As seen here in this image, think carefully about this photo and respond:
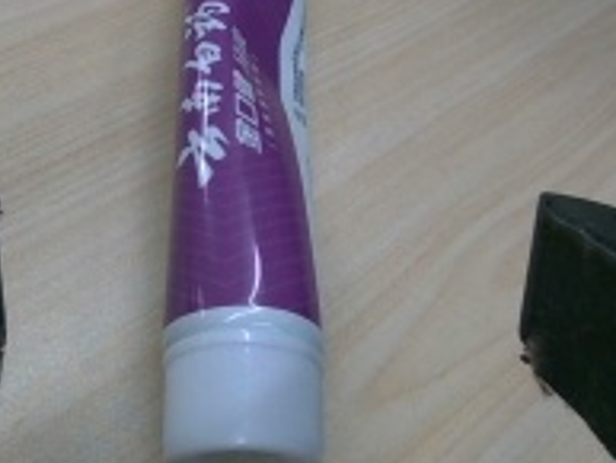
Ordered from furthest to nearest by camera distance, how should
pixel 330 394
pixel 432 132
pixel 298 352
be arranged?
pixel 432 132, pixel 330 394, pixel 298 352

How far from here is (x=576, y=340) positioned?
0.09 meters

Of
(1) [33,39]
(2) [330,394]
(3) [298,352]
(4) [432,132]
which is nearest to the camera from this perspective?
(3) [298,352]

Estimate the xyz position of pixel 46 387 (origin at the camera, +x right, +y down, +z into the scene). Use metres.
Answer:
(-0.049, 0.029, 0.127)

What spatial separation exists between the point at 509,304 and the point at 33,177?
11.6cm

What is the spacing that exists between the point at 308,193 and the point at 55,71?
2.90 inches

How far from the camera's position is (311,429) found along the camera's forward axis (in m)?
0.12

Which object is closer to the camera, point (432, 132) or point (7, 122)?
point (7, 122)

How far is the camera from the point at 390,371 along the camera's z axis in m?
0.15

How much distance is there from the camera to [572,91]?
23.2 centimetres

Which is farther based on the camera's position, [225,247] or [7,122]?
[7,122]

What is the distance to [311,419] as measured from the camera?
118mm

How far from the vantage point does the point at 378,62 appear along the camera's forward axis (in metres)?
0.21

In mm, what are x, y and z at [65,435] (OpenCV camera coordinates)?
(-44, 37, 123)

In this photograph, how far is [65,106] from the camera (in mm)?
163

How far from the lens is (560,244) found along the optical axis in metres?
0.09

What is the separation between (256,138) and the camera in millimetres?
140

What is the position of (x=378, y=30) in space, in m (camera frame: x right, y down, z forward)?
(0.021, -0.063, 0.217)

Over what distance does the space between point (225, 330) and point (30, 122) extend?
7.7 centimetres

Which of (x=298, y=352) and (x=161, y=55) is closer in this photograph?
(x=298, y=352)

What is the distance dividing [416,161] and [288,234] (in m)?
0.07

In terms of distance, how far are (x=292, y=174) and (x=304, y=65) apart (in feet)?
0.16

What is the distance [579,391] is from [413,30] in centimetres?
15.6
